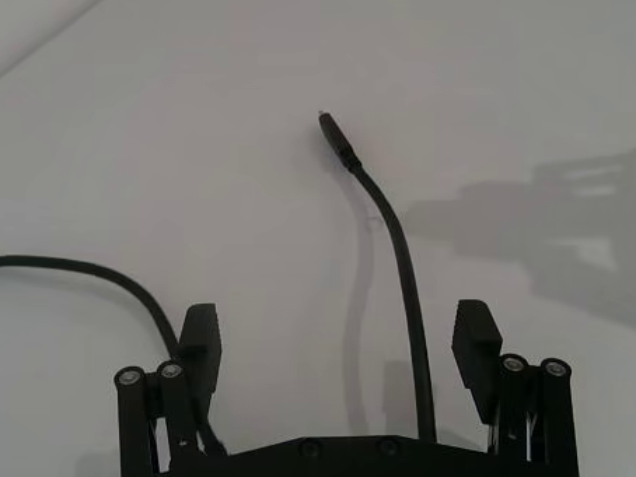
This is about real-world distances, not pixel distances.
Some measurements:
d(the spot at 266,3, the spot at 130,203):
18 centimetres
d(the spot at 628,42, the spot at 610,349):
19 centimetres
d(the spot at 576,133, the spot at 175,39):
23 centimetres
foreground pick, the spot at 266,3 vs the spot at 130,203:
The spot at 130,203
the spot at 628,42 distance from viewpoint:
29 centimetres
